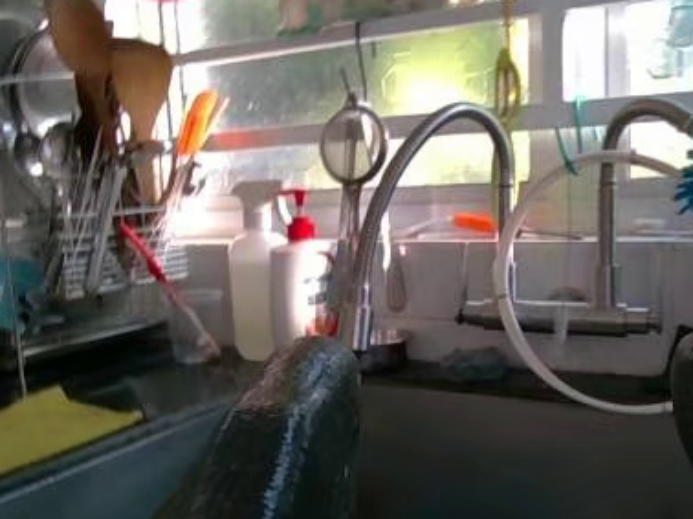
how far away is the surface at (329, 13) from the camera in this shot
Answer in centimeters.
82 cm.

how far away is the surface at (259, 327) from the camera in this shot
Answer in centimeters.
83 cm.

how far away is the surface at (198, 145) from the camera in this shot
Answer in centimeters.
91 cm.

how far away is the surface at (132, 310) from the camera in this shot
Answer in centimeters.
95 cm.

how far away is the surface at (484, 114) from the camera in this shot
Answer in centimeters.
64 cm.

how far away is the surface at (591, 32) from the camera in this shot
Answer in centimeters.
69 cm.

